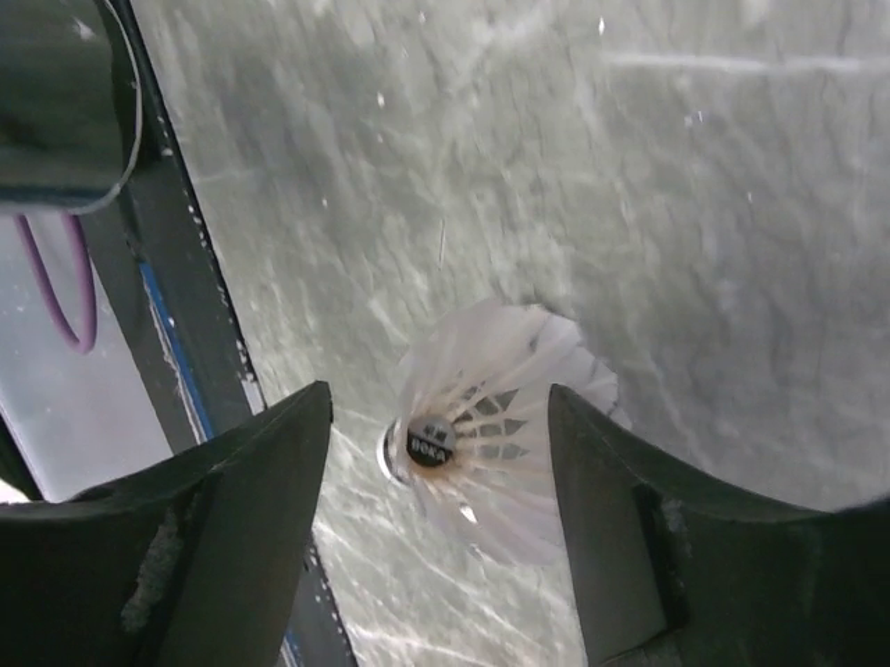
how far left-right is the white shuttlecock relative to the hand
Right: 0.008 metres
